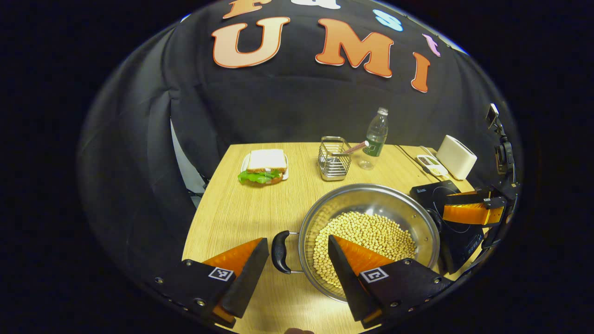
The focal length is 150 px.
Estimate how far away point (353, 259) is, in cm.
8.9
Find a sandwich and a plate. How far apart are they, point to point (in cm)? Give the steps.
Sandwich: at (267, 165), depth ≈ 38.5 cm
Plate: at (285, 176), depth ≈ 41.2 cm
Difference in the image plane ≈ 5.9 cm
Depth difference = 41.2 - 38.5 = 2.7 cm
Total distance = √(difference in the image plane² + depth difference²) = √(5.9² + 2.7²) = 6.5 cm
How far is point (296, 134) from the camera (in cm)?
63.8
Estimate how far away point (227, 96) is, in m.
0.497
